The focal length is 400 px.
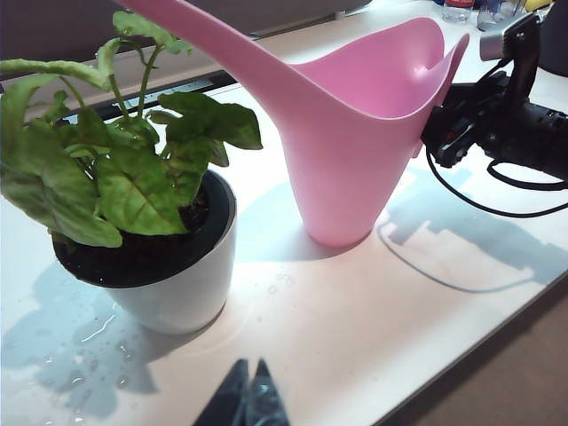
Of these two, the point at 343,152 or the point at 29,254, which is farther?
the point at 29,254

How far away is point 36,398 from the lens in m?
0.345

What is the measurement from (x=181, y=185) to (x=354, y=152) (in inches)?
5.57

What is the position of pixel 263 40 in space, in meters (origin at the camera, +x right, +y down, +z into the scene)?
(-0.061, -0.372, 0.866)

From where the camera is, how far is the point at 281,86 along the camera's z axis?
0.269 metres

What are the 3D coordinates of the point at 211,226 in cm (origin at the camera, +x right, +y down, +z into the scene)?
(-6.2, 1.0, 31.2)

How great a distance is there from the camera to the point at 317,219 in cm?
42.4

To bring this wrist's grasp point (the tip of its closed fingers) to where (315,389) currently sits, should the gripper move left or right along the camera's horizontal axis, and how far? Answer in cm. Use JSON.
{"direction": "right", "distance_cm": 3.0}

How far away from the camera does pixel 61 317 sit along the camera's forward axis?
0.399 m

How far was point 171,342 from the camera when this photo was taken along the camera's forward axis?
0.382 metres

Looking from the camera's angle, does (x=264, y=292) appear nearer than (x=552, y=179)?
Yes

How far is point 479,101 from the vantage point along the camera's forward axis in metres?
0.385

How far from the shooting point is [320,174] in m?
0.354

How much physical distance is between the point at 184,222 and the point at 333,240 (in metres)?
0.190

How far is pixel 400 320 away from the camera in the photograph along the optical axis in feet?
1.318

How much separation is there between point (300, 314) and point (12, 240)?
344 mm

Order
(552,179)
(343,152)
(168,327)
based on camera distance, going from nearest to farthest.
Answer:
1. (343,152)
2. (168,327)
3. (552,179)

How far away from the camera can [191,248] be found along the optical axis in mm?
298

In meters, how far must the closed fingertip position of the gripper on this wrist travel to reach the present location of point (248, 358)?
0.295

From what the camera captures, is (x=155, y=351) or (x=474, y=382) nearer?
(x=155, y=351)

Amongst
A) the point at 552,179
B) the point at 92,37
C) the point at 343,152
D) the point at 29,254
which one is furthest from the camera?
the point at 92,37

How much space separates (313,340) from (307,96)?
0.230 meters

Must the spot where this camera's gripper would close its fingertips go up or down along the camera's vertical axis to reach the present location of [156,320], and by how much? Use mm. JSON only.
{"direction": "down", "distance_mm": 53}

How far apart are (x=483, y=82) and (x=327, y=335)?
28.7cm

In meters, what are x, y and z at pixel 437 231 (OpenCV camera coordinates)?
(0.175, 0.021, 0.487)

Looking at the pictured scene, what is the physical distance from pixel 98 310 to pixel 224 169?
243 millimetres

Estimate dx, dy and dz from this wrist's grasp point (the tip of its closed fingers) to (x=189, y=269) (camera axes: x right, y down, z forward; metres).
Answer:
(-0.064, 0.002, 0.195)
